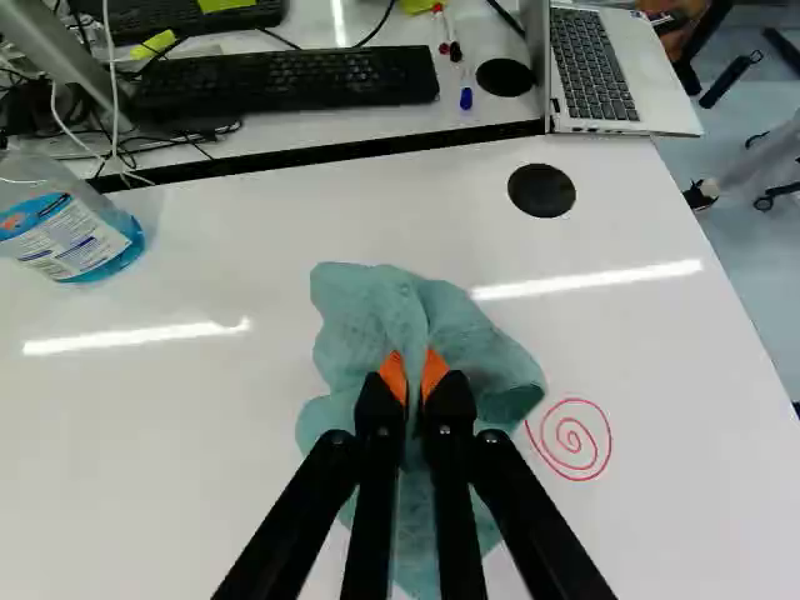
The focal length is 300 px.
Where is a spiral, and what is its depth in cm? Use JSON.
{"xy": [573, 435], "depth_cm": 29.2}
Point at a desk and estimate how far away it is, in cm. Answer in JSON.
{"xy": [361, 124], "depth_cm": 43.3}
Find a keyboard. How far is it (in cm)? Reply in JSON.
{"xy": [286, 79], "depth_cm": 42.5}
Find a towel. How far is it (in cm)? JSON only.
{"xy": [408, 313], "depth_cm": 16.8}
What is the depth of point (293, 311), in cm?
33.9
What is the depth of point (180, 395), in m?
0.303
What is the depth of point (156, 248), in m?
0.368
